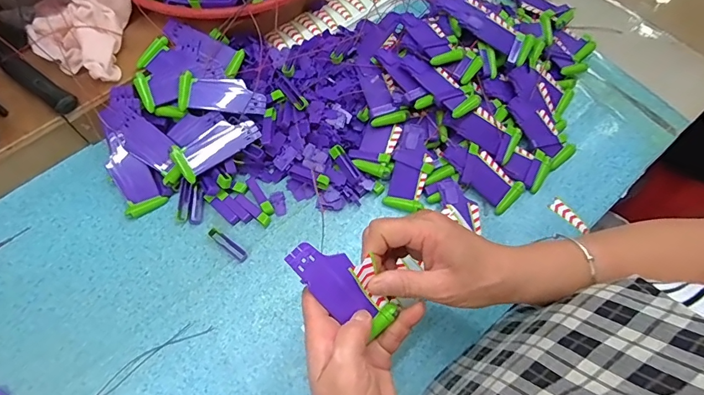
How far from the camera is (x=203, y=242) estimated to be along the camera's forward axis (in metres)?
0.43

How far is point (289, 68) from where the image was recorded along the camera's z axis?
466 mm

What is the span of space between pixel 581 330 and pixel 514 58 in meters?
0.32

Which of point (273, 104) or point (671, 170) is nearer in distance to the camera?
point (273, 104)

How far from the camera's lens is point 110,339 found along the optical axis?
1.285ft

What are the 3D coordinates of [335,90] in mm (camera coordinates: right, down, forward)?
(-19, -121, 471)

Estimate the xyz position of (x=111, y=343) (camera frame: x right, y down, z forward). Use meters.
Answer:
(-0.226, 0.137, 0.391)

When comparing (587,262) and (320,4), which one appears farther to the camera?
(320,4)

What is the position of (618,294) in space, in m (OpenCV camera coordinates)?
(0.173, 0.063, 0.293)

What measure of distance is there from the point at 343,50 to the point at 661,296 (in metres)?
0.39

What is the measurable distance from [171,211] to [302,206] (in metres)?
0.14

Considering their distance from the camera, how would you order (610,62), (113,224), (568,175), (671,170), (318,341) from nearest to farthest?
1. (318,341)
2. (113,224)
3. (568,175)
4. (610,62)
5. (671,170)

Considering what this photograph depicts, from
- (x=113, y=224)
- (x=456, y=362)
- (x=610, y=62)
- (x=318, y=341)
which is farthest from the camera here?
(x=610, y=62)

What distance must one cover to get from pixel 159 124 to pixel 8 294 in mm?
219

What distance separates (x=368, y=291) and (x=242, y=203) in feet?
0.61

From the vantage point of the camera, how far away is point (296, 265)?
1.050 ft

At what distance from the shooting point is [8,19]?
0.43 metres

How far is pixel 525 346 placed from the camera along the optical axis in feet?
0.98

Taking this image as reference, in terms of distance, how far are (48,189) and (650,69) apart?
73.7cm

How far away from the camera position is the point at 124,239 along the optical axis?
1.400 feet

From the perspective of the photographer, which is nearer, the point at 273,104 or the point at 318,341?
the point at 318,341

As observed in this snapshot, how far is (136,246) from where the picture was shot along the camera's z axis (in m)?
0.42

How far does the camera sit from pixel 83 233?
16.75 inches
